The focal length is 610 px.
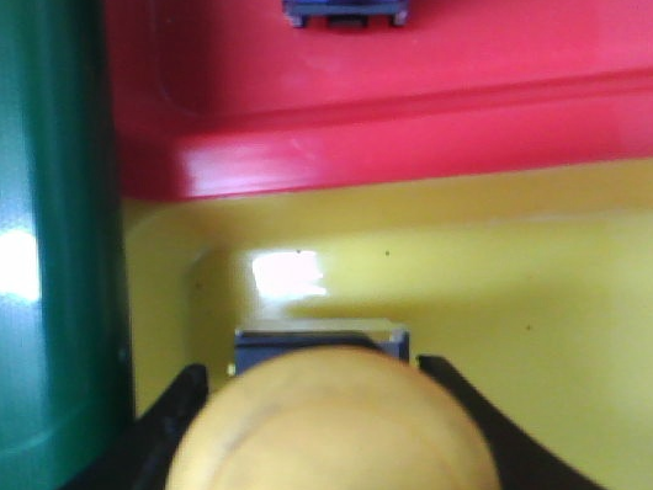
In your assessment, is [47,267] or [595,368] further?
[595,368]

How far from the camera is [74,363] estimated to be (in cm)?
10.0

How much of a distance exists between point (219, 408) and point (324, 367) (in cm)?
1.5

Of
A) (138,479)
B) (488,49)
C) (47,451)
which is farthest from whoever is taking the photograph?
(488,49)

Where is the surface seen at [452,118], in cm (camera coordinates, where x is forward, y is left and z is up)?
(13.2, -2.7, 2.7)

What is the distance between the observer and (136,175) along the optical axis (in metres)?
0.14

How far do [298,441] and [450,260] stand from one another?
0.320ft

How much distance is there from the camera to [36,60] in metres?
0.10

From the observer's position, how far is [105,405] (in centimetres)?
10.3

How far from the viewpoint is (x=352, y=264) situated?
165 millimetres

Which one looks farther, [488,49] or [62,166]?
[488,49]

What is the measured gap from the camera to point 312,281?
165 mm

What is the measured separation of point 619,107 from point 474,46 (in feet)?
0.14

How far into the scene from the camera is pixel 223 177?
0.14 meters

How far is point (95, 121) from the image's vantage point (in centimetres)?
10.6

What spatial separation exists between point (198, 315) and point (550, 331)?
0.308ft

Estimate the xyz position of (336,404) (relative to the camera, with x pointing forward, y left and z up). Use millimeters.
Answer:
(78, -1, -21)

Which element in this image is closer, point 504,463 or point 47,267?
point 504,463

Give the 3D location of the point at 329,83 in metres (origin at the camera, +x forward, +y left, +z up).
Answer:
(0.163, -0.001, 0.043)

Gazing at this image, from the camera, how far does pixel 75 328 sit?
3.95 inches

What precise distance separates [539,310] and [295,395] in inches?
3.97

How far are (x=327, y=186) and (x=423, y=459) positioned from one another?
2.89 inches

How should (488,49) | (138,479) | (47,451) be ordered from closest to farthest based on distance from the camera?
(138,479)
(47,451)
(488,49)
